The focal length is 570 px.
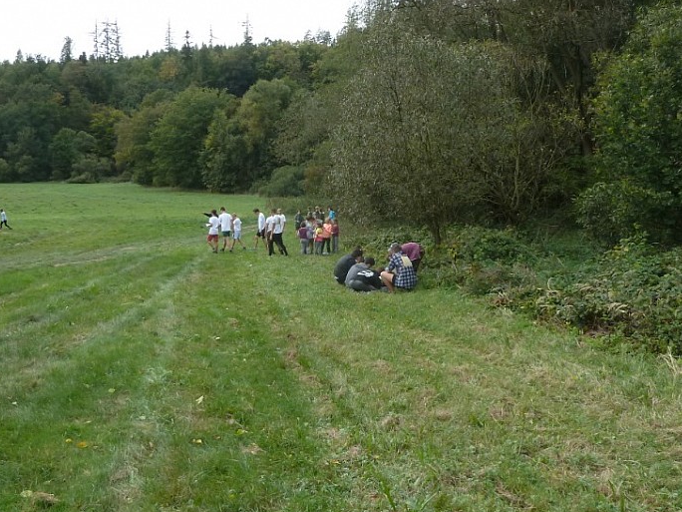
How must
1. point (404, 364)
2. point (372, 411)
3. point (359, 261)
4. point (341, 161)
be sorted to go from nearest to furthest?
point (372, 411), point (404, 364), point (359, 261), point (341, 161)

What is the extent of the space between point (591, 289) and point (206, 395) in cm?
672

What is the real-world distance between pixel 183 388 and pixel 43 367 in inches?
94.5

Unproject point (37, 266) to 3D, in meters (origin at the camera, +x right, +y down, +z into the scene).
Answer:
(-9.98, 0.35, 18.44)

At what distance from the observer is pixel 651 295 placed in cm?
892

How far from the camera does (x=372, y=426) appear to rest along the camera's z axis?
5.76 meters

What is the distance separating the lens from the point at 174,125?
3097 inches

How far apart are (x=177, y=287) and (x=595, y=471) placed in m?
11.0

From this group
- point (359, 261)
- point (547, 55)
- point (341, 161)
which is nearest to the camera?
point (359, 261)

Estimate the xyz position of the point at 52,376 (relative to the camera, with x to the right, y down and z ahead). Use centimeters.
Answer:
(-373, 155, 731)

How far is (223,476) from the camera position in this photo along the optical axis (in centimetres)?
482

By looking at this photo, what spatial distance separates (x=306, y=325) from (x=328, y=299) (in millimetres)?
2042

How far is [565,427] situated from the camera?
17.9 feet

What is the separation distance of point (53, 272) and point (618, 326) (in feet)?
49.7

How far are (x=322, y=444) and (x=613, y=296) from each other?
6.02m

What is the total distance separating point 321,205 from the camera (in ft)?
119

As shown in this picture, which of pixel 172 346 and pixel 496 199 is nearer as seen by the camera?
pixel 172 346

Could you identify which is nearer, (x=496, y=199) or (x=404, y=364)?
(x=404, y=364)

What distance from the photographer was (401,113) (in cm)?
1566

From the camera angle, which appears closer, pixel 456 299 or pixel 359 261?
pixel 456 299

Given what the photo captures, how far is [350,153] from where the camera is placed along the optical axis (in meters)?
16.6

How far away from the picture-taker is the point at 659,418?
5.52m

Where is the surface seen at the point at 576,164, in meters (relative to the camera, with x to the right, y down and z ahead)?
(8.63, -3.38, 20.80)
